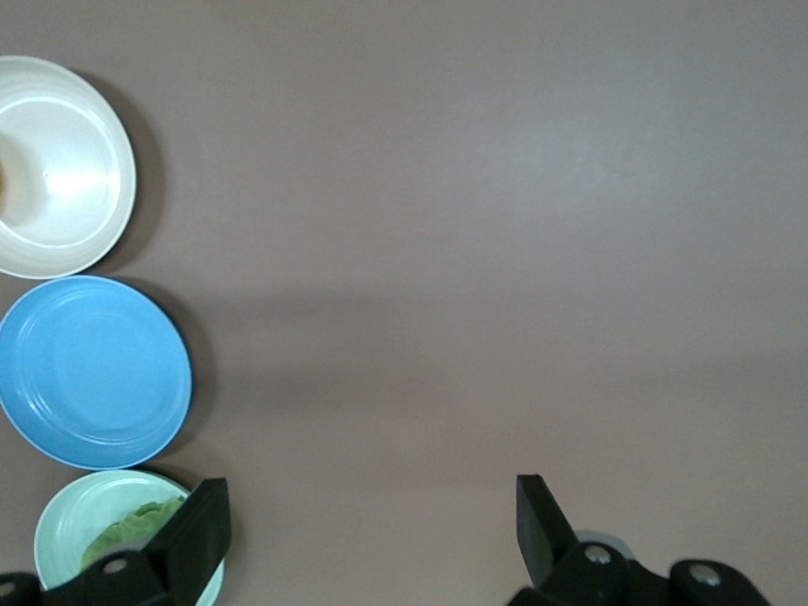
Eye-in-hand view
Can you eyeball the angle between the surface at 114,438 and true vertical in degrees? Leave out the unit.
71
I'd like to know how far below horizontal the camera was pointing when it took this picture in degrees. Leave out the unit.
82
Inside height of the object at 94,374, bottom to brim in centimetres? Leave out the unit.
2
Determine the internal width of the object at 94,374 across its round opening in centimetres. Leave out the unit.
19
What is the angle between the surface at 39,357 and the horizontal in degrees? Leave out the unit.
23
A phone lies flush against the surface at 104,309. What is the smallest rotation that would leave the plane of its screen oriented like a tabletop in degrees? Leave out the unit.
8
